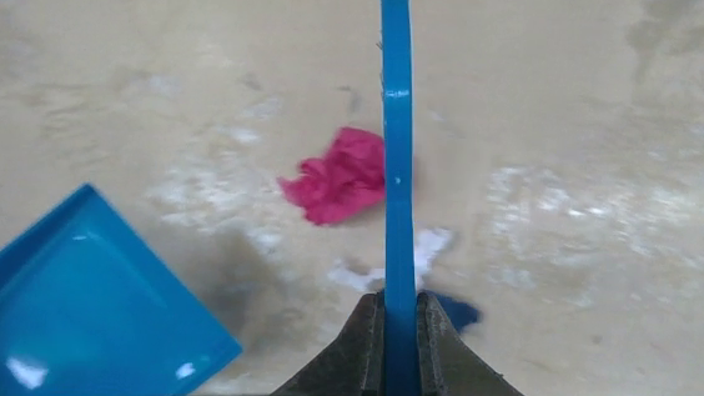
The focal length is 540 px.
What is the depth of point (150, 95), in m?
0.374
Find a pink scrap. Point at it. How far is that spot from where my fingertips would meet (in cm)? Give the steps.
Where the fingertips would meet: at (400, 337), depth ≈ 14.8 cm
Pink scrap: at (340, 186), depth ≈ 32.0 cm
Forward = object depth - fingertip depth = 32.0 - 14.8 = 17.2 cm
Right of the fingertips ≈ -3.7 cm
Down from the fingertips ≈ -5.8 cm
Total distance = sqrt(forward^2 + right^2 + down^2) = sqrt(17.2^2 + (-3.7)^2 + (-5.8)^2) = 18.5 cm
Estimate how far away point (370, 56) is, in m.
0.346
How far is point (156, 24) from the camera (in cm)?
37.4
